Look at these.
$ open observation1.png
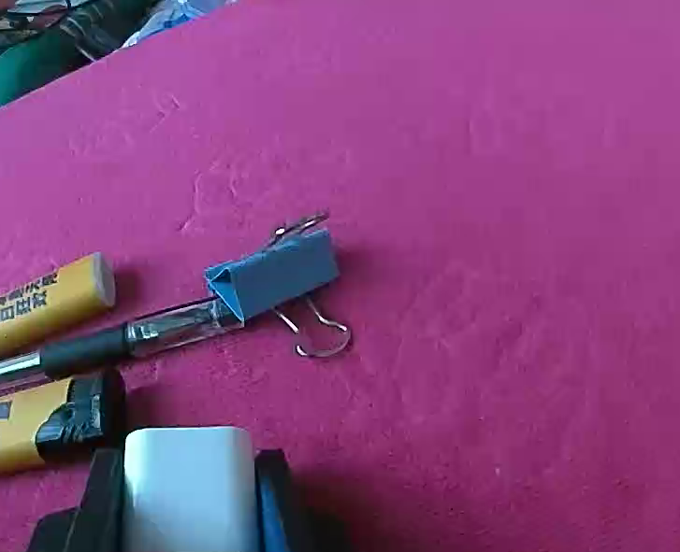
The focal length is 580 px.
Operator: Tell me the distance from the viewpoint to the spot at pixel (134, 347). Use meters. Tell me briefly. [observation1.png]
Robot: 0.153 meters from the camera.
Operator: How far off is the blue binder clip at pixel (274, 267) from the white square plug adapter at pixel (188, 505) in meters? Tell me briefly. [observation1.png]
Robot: Roughly 0.071 meters in a straight line.
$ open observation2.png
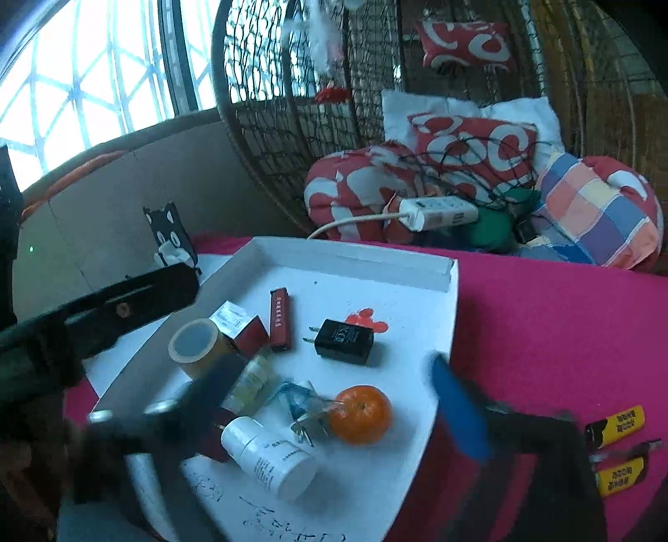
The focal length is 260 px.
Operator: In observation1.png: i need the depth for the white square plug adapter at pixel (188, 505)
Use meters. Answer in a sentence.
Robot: I'd say 0.097 meters.
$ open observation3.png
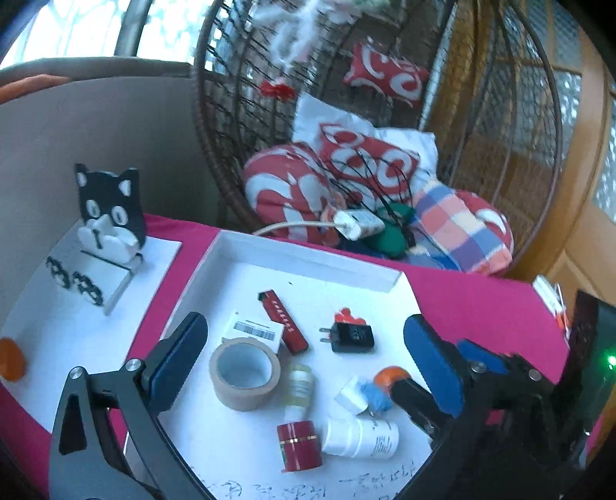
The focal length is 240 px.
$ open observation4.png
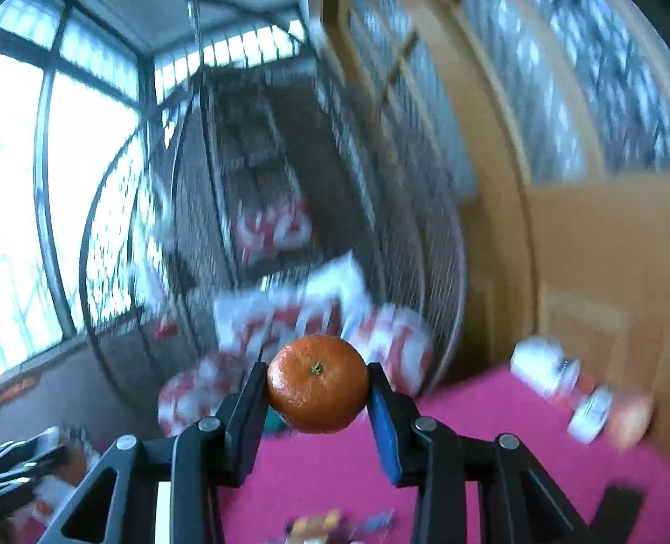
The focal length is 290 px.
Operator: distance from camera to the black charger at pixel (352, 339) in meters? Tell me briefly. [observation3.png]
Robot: Looks like 0.224 meters.
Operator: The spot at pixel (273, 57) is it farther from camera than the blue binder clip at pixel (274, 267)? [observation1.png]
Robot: yes
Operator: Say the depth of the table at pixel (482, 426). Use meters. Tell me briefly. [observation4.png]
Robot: Maybe 0.396 meters.
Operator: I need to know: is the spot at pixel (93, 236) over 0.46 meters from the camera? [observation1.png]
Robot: no
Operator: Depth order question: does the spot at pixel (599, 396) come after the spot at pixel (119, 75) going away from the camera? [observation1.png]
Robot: no
